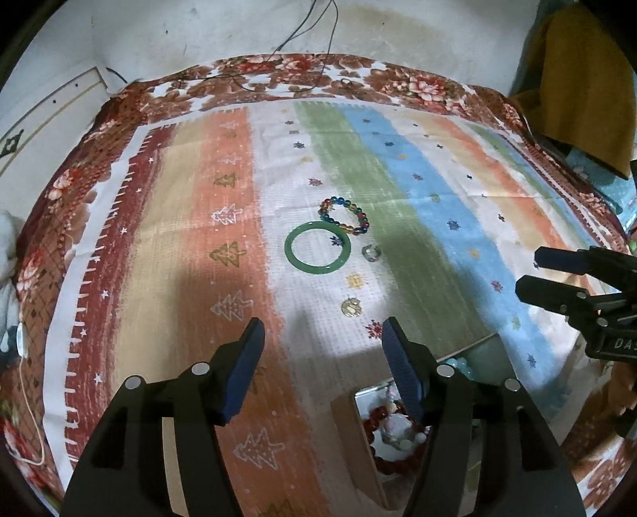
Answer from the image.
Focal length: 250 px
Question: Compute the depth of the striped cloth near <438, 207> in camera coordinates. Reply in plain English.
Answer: Seen from the camera, the striped cloth near <438, 207> lies at a depth of 357 mm.

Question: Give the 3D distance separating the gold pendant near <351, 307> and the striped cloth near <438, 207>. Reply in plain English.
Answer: Measured in 3D, the distance from the gold pendant near <351, 307> to the striped cloth near <438, 207> is 237 mm.

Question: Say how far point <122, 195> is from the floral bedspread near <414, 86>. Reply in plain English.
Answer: The straight-line distance between point <122, 195> and the floral bedspread near <414, 86> is 1016 mm.

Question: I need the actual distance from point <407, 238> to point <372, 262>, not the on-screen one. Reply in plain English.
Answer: Point <407, 238> and point <372, 262> are 70 mm apart.

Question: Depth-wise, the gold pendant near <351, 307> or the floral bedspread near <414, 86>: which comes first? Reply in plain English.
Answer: Depth-wise, of the gold pendant near <351, 307> and the floral bedspread near <414, 86>, the nearer is the gold pendant.

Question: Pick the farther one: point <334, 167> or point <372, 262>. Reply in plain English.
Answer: Comparing point <372, 262> and point <334, 167>, the more distant object is point <334, 167>.

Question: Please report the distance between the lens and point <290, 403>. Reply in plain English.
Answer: Point <290, 403> is at a depth of 179 mm.

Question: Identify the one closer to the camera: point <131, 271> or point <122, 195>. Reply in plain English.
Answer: Checking point <131, 271> against point <122, 195>, the one with less depth is point <131, 271>.

